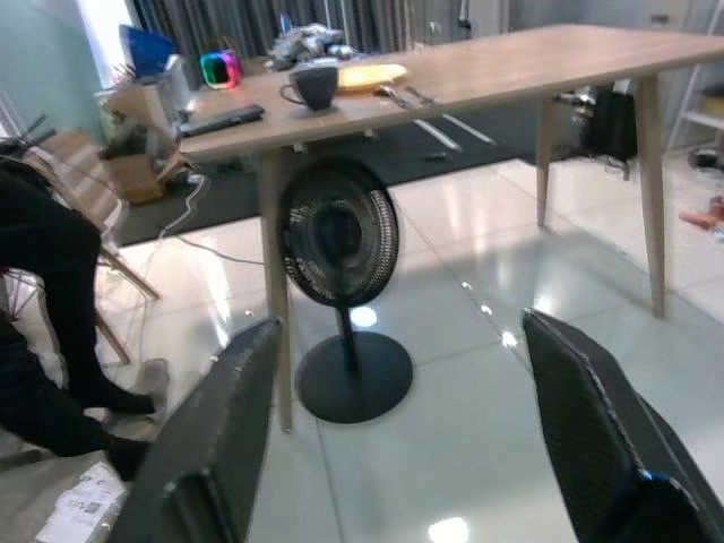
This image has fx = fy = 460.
- the spot at pixel (217,412)/the wooden table near (475,79) closer to camera: the spot at pixel (217,412)
- yellow plate (x, y): (372,76)
- lens-to-spot at pixel (108,470) distance: 27 inches
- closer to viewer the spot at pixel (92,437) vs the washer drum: not in view
